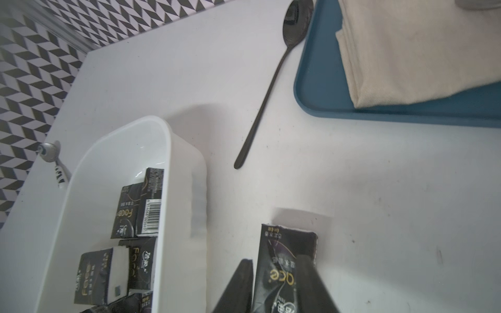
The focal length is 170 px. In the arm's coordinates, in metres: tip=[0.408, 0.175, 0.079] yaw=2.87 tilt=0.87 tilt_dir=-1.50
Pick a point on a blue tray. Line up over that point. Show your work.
Blue tray: at (329, 94)
Going straight down, the gripper lands at: (285, 252)
Error right in the image ~ 0.048 m
Error up in the image ~ 0.135 m
Image right, in the arm's axes = (cos(yaw), sin(yaw)) = (cos(2.87), sin(2.87)) = (-0.963, 0.268)
Image up, in the arm's axes = (-sin(yaw), cos(yaw)) = (-0.268, -0.963)
Move = error right * image right + error up * image up = 0.048 * (-0.963, 0.268) + 0.135 * (-0.268, -0.963) = (-0.082, -0.117) m
Goal = tip + move = (0.408, 0.175) + (-0.082, -0.117) = (0.326, 0.058) m
Distance to move = sqrt((-0.082)**2 + (-0.117)**2) = 0.143 m
Already lined up (within 0.02 m)? 0.143 >= 0.02, so no
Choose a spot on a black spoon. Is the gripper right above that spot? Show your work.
Black spoon: at (298, 15)
Going straight down, the gripper lands at: (285, 252)
Error right in the image ~ 0.026 m
Error up in the image ~ 0.236 m
Image right, in the arm's axes = (cos(yaw), sin(yaw)) = (cos(2.87), sin(2.87)) = (-0.963, 0.268)
Image up, in the arm's axes = (-sin(yaw), cos(yaw)) = (-0.268, -0.963)
Move = error right * image right + error up * image up = 0.026 * (-0.963, 0.268) + 0.236 * (-0.268, -0.963) = (-0.088, -0.220) m
Goal = tip + move = (0.408, 0.175) + (-0.088, -0.220) = (0.320, -0.045) m
Distance to move = sqrt((-0.088)**2 + (-0.220)**2) = 0.237 m
Lined up (within 0.02 m)? 0.237 >= 0.02, so no
